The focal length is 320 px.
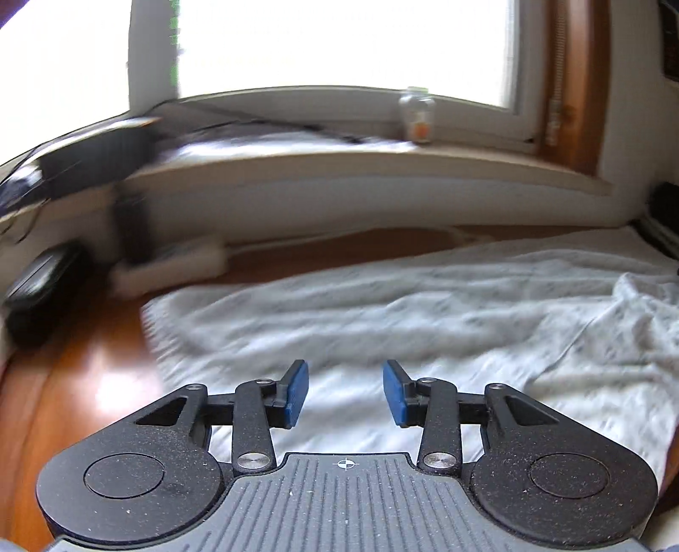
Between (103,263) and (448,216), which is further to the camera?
(448,216)

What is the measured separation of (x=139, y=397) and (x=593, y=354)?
1.170 feet

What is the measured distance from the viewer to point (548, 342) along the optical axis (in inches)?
8.42

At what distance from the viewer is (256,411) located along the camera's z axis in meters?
0.082

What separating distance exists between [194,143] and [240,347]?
0.849 ft

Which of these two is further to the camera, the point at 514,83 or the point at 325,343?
the point at 514,83

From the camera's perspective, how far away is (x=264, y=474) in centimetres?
5.9

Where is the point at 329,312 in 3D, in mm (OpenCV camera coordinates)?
(-13, 17, 245)

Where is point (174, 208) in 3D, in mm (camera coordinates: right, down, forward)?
(-188, -90, 305)

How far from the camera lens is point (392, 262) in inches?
13.06

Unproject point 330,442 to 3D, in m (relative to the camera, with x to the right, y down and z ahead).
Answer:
(-0.008, 0.082, 0.159)

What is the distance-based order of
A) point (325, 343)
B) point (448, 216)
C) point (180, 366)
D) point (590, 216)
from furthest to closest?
point (590, 216)
point (448, 216)
point (325, 343)
point (180, 366)

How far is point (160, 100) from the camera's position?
0.321 meters

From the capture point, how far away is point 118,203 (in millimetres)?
238

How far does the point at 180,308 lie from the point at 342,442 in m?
0.168

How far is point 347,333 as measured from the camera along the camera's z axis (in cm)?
22.9

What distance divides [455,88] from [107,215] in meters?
0.557

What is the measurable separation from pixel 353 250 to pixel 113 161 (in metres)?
0.286

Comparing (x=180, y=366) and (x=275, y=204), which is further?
(x=275, y=204)

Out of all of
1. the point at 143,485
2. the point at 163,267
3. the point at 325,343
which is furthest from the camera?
the point at 163,267

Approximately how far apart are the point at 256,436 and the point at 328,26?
507 millimetres

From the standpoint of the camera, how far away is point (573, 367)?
195 millimetres

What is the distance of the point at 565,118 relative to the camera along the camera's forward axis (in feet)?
1.357
